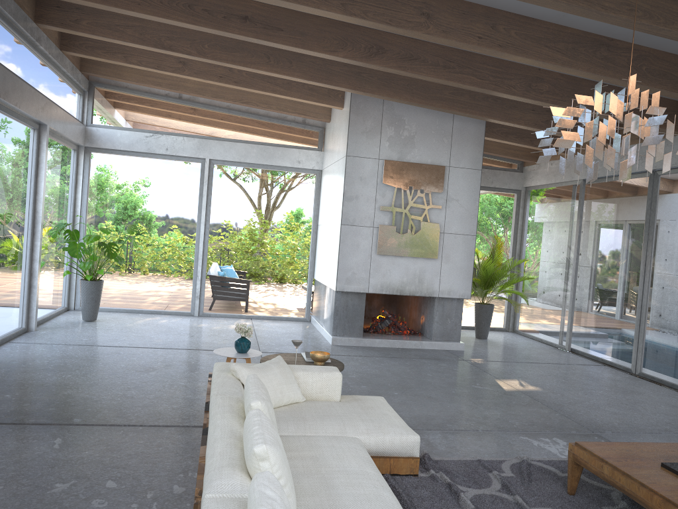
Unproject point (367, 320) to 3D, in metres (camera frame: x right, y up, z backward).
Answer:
(0.50, -1.16, -10.34)

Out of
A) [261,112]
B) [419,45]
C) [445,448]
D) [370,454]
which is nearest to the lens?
[370,454]

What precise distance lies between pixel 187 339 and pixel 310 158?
156 inches

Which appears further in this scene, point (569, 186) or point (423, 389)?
point (569, 186)

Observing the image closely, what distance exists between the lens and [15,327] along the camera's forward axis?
7306 mm

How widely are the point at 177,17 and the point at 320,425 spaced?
14.6 feet

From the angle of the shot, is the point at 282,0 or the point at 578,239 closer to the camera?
the point at 282,0

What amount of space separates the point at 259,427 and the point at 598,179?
7954 millimetres

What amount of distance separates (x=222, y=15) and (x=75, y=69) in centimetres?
374

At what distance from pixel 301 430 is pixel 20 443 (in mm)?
1892

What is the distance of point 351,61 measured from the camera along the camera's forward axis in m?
6.47

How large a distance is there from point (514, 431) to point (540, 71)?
4141mm

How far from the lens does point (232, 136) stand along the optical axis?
10.0m

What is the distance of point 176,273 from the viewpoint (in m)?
9.97

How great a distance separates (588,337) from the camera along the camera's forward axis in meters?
8.99

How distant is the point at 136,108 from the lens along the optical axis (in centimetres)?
973

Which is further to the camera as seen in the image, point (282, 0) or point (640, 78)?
point (640, 78)

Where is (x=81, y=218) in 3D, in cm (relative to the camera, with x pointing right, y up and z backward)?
(-422, 59, -961)

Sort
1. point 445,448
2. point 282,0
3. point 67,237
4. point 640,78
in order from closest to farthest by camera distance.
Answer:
point 445,448, point 282,0, point 640,78, point 67,237

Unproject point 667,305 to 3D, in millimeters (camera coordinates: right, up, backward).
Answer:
(4164, -651, -7453)

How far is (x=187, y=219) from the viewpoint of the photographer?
9969 millimetres

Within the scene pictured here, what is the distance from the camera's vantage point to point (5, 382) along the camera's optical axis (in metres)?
5.29

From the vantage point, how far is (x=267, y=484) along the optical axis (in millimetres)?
2085
